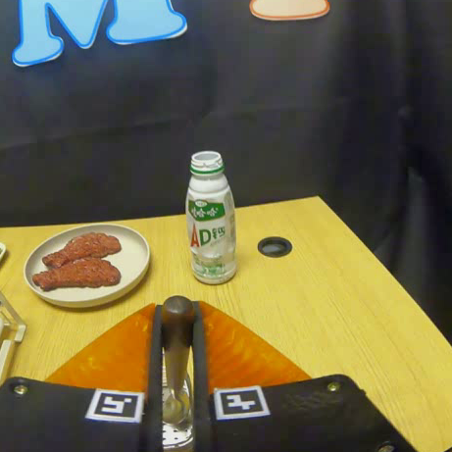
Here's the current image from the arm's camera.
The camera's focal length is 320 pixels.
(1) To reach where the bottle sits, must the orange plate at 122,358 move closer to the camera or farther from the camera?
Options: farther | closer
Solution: farther
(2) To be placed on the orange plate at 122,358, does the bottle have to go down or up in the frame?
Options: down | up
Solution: down
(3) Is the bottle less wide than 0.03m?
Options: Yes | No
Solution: No
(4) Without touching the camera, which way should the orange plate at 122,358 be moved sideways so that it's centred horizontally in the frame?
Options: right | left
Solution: right
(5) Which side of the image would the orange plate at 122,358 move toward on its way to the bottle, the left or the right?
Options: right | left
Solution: right
